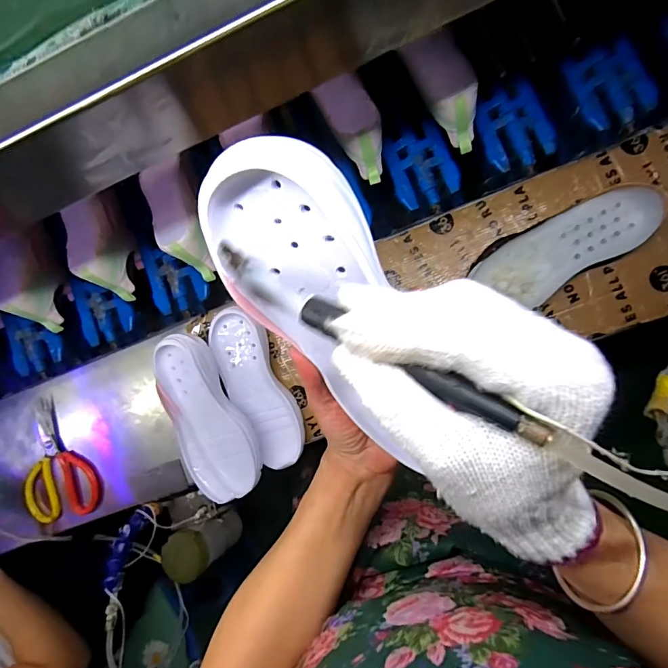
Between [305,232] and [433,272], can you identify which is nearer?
[305,232]

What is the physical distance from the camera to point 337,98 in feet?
1.76

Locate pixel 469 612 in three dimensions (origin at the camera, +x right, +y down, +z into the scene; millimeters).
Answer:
(79, 162, 242)

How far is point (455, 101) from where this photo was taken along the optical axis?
50.6 centimetres

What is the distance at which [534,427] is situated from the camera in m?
0.15

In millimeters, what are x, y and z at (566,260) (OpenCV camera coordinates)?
(292, -92, 523)

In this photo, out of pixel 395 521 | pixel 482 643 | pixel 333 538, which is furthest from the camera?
pixel 395 521

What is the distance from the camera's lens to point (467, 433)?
0.16 m

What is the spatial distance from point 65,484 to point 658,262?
0.89 meters

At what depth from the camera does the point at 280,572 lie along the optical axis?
313 millimetres

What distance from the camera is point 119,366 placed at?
0.65 meters

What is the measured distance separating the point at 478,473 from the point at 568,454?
3.3 centimetres

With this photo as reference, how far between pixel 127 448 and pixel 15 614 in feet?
0.85

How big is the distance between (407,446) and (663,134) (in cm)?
58.6

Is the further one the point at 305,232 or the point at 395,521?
the point at 395,521

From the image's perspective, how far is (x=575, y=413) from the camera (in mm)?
146

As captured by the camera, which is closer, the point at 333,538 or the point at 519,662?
the point at 519,662

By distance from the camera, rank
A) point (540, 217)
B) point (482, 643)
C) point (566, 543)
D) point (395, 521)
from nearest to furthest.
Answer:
point (566, 543) < point (482, 643) < point (395, 521) < point (540, 217)

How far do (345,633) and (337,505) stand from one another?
0.256 feet

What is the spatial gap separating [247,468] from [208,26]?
47.8 cm

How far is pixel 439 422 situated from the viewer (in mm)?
162

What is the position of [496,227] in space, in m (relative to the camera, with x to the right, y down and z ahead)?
(0.218, -0.142, 0.556)

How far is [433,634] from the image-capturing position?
8.87 inches
